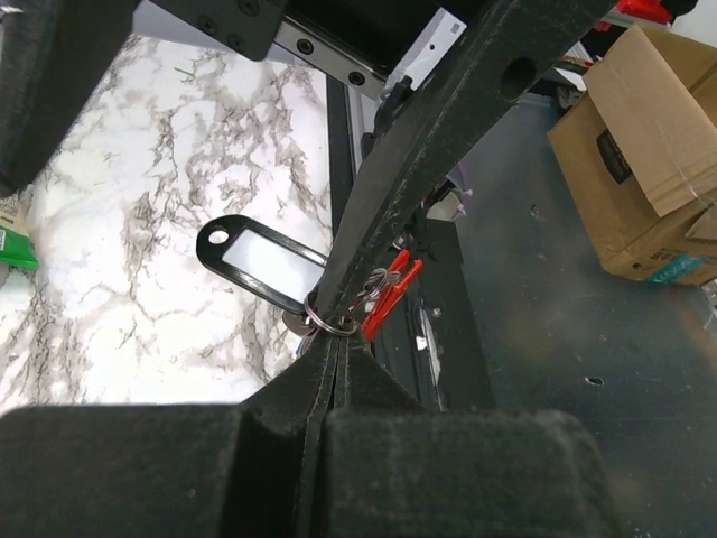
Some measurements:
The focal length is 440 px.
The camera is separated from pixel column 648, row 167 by 50.4 centimetres.
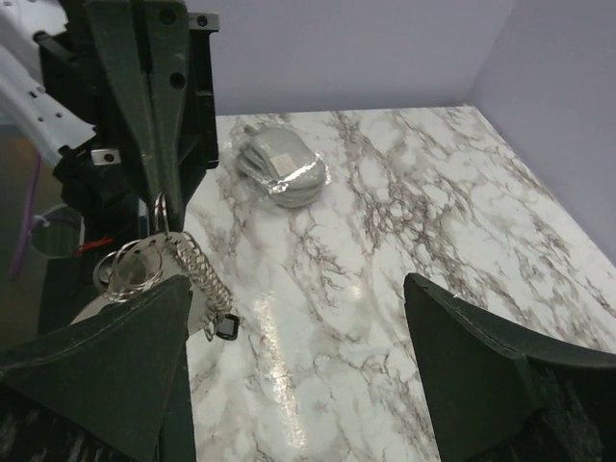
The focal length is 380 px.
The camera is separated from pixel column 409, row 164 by 73.5 centimetres.
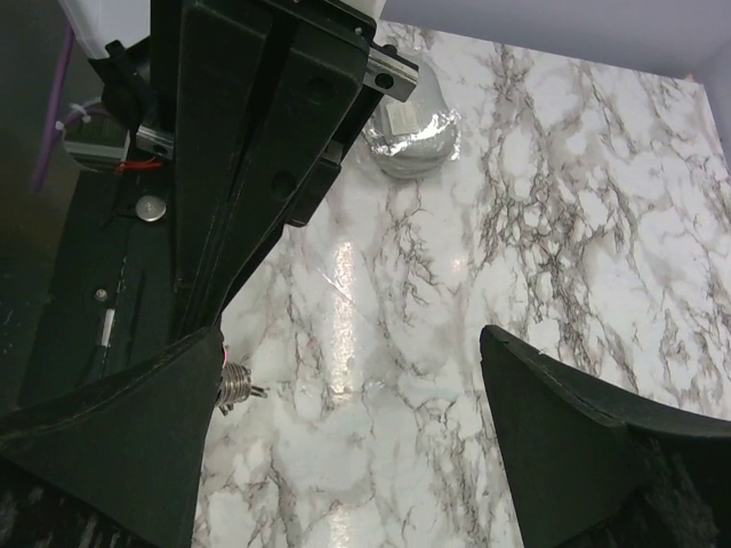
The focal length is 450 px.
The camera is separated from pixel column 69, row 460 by 7.1 centimetres.
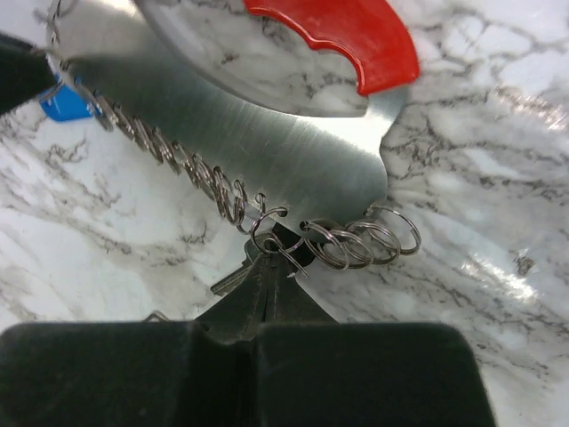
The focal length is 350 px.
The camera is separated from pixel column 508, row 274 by 12.4 centimetres.
